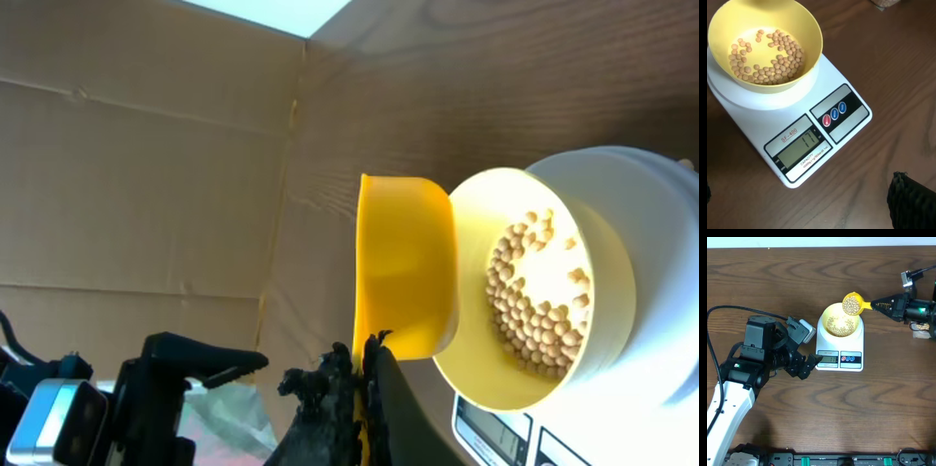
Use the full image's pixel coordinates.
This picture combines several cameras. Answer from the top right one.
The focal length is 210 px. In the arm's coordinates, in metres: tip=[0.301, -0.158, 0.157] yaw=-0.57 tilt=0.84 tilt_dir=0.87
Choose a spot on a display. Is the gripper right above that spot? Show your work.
Display: pixel (800, 147)
Going straight down, the gripper lands at: (780, 192)
Offset right in the image: about 0.021 m
Offset up in the image: about 0.050 m
Image right, in the arm's axes = (cos(yaw), sin(yaw)) = (cos(-0.57), sin(-0.57)) = (0.842, -0.540)
Image up, in the arm's axes = (-sin(yaw), cos(yaw)) = (0.540, 0.842)
Move = offset right * image right + offset up * image up = 0.021 * (0.842, -0.540) + 0.050 * (0.540, 0.842) = (0.045, 0.031) m
Goal = tip + move = (0.301, -0.158) + (0.045, 0.031) = (0.346, -0.127) m
Length of the move = sqrt(0.045^2 + 0.031^2) = 0.055 m
Lined up (within 0.02 m)? 0.055 >= 0.02, so no
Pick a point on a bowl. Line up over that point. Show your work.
Bowl: pixel (809, 34)
Going straight down, the gripper lands at: (780, 192)
Offset right in the image: about 0.022 m
Offset up in the image: about 0.175 m
Image right, in the arm's axes = (cos(yaw), sin(yaw)) = (cos(-0.57), sin(-0.57)) = (0.842, -0.540)
Image up, in the arm's axes = (-sin(yaw), cos(yaw)) = (0.540, 0.842)
Move = offset right * image right + offset up * image up = 0.022 * (0.842, -0.540) + 0.175 * (0.540, 0.842) = (0.113, 0.135) m
Goal = tip + move = (0.301, -0.158) + (0.113, 0.135) = (0.414, -0.023) m
Length of the move = sqrt(0.113^2 + 0.135^2) = 0.176 m
Already lined up (within 0.02 m)? 0.176 >= 0.02, so no
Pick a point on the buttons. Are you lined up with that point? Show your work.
Buttons: pixel (836, 113)
Going straight down, the gripper lands at: (780, 192)
Offset right in the image: about 0.069 m
Offset up in the image: about 0.099 m
Image right, in the arm's axes = (cos(yaw), sin(yaw)) = (cos(-0.57), sin(-0.57)) = (0.842, -0.540)
Image up, in the arm's axes = (-sin(yaw), cos(yaw)) = (0.540, 0.842)
Move = offset right * image right + offset up * image up = 0.069 * (0.842, -0.540) + 0.099 * (0.540, 0.842) = (0.112, 0.046) m
Goal = tip + move = (0.301, -0.158) + (0.112, 0.046) = (0.413, -0.112) m
Length of the move = sqrt(0.112^2 + 0.046^2) = 0.121 m
Lined up (within 0.02 m)? 0.121 >= 0.02, so no
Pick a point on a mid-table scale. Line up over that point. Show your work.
Mid-table scale: pixel (755, 121)
Going straight down, the gripper lands at: (780, 192)
Offset right in the image: about -0.035 m
Offset up in the image: about 0.080 m
Image right, in the arm's axes = (cos(yaw), sin(yaw)) = (cos(-0.57), sin(-0.57)) = (0.842, -0.540)
Image up, in the arm's axes = (-sin(yaw), cos(yaw)) = (0.540, 0.842)
Move = offset right * image right + offset up * image up = -0.035 * (0.842, -0.540) + 0.080 * (0.540, 0.842) = (0.014, 0.086) m
Goal = tip + move = (0.301, -0.158) + (0.014, 0.086) = (0.315, -0.072) m
Length of the move = sqrt(0.014^2 + 0.086^2) = 0.087 m
Already lined up (within 0.02 m)? 0.087 >= 0.02, so no
